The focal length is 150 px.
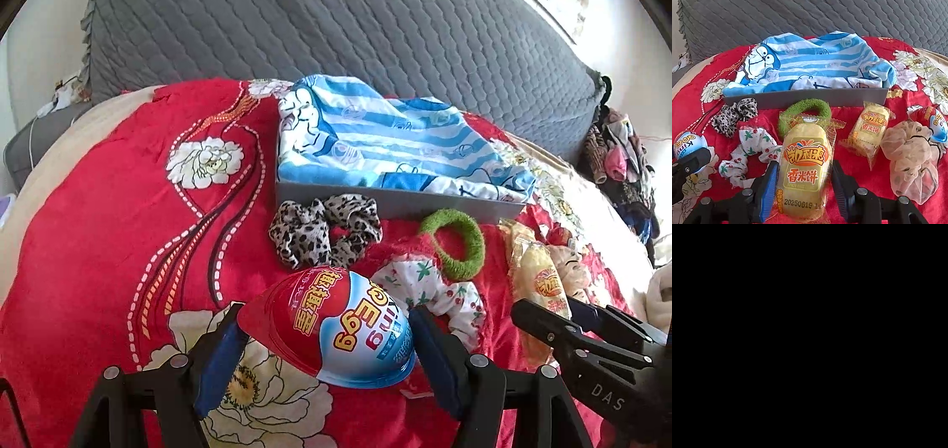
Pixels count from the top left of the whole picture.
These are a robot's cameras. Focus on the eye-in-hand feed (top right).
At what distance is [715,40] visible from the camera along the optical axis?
0.55 m

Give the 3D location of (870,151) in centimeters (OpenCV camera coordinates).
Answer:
(6.7, 4.3, 14.6)

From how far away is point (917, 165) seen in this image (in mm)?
104

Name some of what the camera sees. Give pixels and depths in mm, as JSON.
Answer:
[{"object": "cherry-print scrunchie", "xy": [749, 150], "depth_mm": 167}, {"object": "grey tray", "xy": [806, 94], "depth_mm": 225}, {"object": "yellow rice-cake packet", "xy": [804, 169], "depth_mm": 97}, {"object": "beige scrunchie", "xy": [912, 155], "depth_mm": 110}, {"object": "blue striped cloth", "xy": [817, 63], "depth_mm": 343}]

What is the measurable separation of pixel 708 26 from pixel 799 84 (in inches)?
27.14

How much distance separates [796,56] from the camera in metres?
0.38

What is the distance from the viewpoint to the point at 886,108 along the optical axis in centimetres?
18.7

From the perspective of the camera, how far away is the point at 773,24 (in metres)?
0.54

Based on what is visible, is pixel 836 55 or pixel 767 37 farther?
pixel 767 37

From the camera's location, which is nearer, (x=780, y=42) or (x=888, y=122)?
(x=888, y=122)

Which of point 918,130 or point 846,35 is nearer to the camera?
point 918,130

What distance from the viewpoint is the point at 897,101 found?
0.720 feet

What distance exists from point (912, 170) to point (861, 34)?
2.065 feet

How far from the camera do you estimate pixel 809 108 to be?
0.738ft

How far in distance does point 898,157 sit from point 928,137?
0.166ft

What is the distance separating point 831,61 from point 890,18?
0.48 meters

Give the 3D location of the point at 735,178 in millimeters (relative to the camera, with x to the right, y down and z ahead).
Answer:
(-88, 77, 141)

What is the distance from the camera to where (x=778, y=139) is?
18.8 cm
